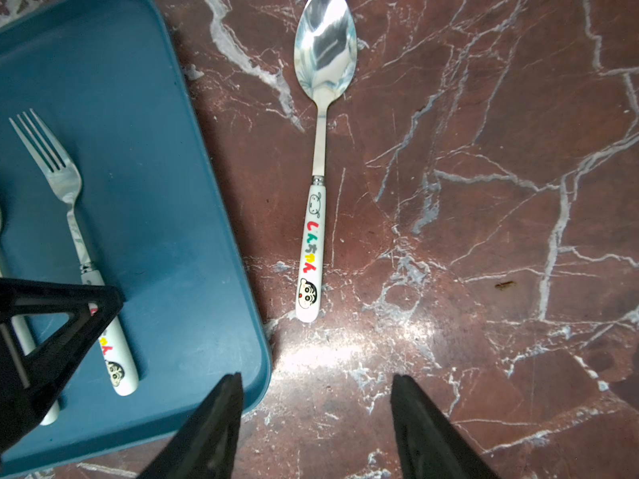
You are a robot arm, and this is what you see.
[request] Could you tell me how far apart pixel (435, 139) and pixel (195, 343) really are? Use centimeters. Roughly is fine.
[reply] 20 cm.
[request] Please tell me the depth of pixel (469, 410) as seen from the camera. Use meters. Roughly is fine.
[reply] 0.18 m.
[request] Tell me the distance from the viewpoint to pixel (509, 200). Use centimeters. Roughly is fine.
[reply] 17 cm.
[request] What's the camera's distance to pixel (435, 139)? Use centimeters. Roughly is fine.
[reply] 17 cm.
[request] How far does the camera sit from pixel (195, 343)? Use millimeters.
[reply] 186 mm.
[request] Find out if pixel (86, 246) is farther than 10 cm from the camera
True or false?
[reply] True.
